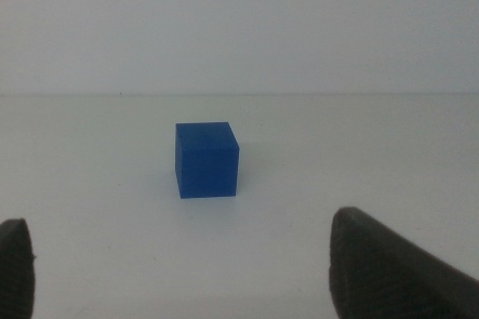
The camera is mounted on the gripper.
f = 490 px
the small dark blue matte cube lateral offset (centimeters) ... right: 3
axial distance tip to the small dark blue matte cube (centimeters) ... 28
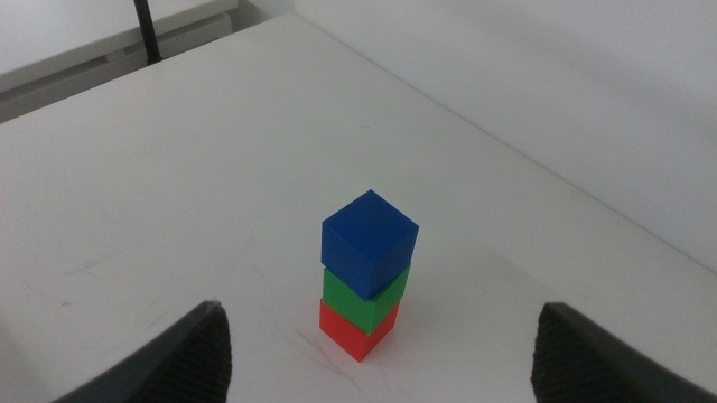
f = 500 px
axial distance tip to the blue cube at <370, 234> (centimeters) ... 22
